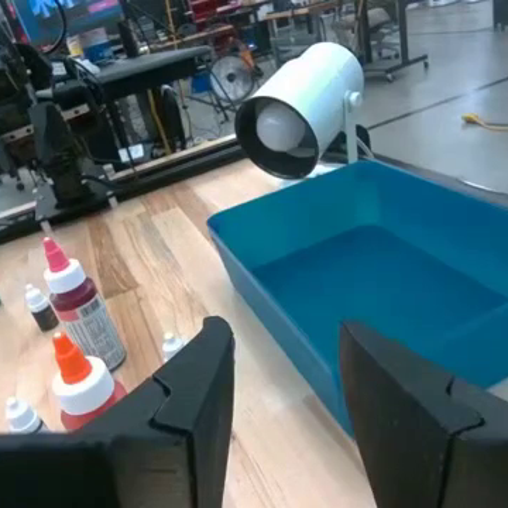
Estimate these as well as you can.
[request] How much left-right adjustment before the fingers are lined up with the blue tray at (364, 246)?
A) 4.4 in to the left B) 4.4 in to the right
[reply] B
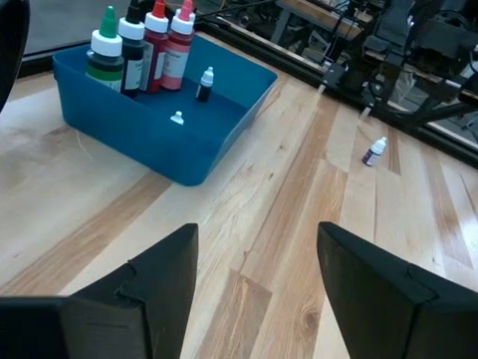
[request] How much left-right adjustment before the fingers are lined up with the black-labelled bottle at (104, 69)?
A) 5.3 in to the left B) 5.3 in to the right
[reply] A
